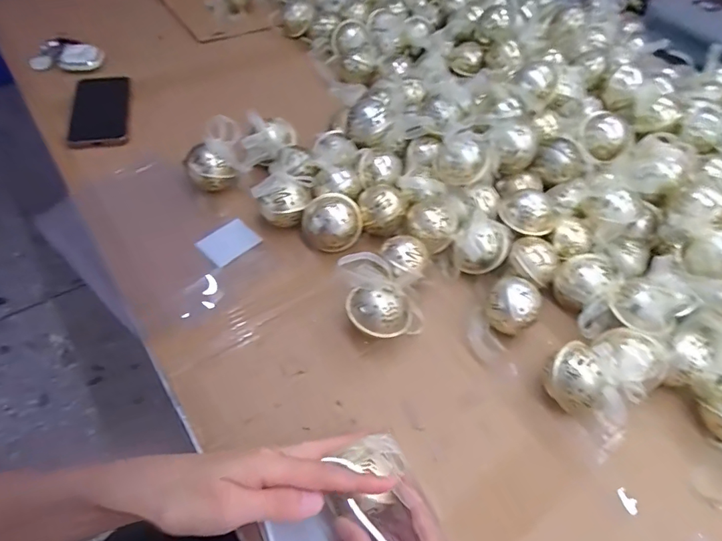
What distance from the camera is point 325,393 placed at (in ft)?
1.343

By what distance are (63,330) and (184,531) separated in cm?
122.7

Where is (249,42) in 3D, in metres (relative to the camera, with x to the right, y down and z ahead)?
(-0.201, -0.413, 0.833)

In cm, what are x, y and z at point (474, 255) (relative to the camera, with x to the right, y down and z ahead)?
(11.7, -1.6, 47.7)

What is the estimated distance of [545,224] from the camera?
1.618 feet

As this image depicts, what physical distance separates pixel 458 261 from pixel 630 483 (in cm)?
24.6

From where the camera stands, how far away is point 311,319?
1.515 feet

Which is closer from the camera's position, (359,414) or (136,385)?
(359,414)

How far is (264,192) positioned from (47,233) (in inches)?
9.49

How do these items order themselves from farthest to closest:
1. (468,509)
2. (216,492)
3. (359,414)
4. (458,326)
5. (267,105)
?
1. (267,105)
2. (458,326)
3. (359,414)
4. (468,509)
5. (216,492)

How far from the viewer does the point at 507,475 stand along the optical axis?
1.254 feet

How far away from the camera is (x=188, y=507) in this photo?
0.901 ft

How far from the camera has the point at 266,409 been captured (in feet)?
1.299

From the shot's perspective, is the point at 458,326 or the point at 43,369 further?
the point at 43,369

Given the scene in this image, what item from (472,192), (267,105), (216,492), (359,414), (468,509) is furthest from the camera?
(267,105)

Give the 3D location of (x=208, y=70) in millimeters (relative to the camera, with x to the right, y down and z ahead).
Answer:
(-224, -294, 676)

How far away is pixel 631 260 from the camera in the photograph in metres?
0.478

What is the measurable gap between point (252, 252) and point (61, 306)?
1106 mm

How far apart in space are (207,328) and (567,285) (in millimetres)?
361

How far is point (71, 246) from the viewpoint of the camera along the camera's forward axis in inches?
19.13

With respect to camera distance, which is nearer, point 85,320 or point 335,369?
point 335,369

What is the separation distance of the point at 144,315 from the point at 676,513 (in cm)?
49.9

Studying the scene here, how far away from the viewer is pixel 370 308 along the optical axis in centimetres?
41.3
